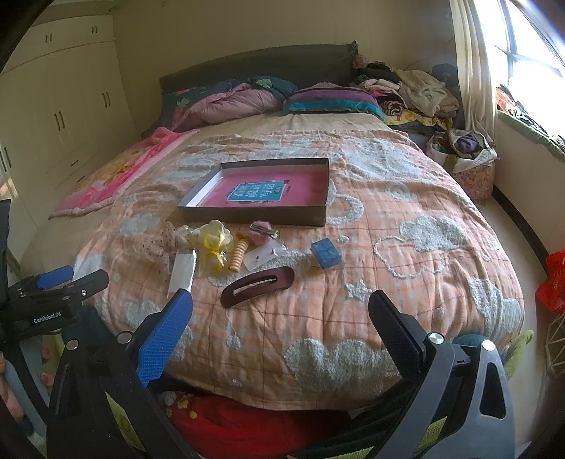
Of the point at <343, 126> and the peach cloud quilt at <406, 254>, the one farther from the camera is the point at <343, 126>.
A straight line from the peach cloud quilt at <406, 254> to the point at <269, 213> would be 23.8 centimeters long.
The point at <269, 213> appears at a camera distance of 37.3 centimeters.
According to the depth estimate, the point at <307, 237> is 35.4 centimeters from the camera.
